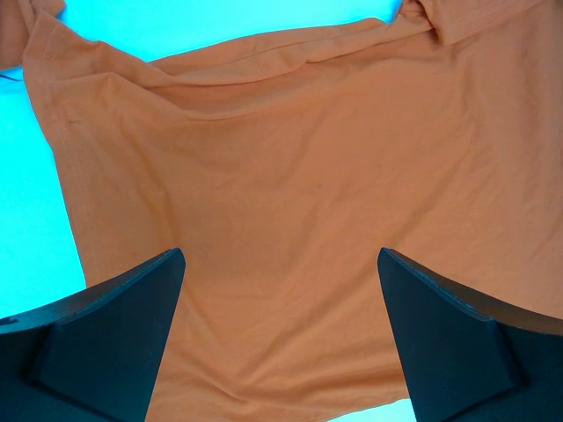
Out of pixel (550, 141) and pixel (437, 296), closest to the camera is pixel (437, 296).
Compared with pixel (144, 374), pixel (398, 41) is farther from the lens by 22.7 centimetres.
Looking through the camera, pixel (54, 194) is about 31.5 centimetres away.
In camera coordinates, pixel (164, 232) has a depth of 32.5 centimetres.
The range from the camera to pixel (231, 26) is 32.3 centimetres.
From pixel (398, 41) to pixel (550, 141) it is 19.7 centimetres.
